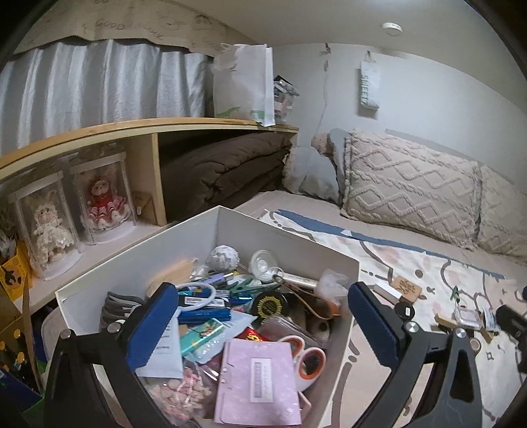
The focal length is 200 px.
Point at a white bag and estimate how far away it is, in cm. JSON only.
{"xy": [244, 86], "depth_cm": 69.2}
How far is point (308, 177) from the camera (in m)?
0.838
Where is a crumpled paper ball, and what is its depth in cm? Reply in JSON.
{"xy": [224, 257], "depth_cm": 31.8}
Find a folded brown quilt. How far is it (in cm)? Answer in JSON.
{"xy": [224, 168], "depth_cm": 54.4}
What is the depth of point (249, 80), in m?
0.674
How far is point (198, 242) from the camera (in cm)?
34.0
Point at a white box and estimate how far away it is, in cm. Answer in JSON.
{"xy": [290, 241], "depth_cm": 31.7}
